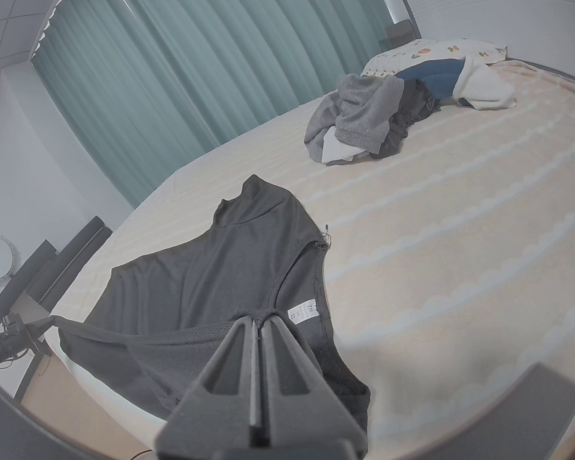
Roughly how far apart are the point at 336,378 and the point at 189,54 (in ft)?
6.249

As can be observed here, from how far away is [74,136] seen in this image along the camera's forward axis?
1.430 meters

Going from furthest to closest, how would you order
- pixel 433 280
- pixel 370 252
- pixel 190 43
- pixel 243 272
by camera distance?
pixel 190 43
pixel 243 272
pixel 370 252
pixel 433 280

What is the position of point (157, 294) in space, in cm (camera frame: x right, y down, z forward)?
(-23.2, 12.3, 31.4)

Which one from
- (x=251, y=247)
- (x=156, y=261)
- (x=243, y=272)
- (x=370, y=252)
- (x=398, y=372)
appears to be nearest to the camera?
(x=398, y=372)

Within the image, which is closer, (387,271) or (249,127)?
(387,271)

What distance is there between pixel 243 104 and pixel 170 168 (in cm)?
103.4

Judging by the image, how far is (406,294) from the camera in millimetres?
172

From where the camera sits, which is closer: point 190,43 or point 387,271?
point 387,271

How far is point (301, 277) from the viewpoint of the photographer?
234 millimetres

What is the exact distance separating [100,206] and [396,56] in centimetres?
301.6

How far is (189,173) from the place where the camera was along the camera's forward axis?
1.081 meters

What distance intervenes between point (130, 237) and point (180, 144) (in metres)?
1.312

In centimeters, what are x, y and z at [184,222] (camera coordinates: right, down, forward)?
(-28.8, -1.8, 52.0)

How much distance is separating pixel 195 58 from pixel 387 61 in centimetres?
135.0

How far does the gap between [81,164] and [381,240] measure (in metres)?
2.953

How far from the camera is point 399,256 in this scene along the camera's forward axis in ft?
0.665

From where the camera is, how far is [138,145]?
162.2cm

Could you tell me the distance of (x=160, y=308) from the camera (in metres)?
0.282

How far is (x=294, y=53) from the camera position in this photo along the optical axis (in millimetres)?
1123

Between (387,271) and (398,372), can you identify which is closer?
(398,372)

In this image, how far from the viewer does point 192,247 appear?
390 mm

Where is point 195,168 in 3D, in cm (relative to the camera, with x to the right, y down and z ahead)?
(-56.4, -38.1, 112.0)
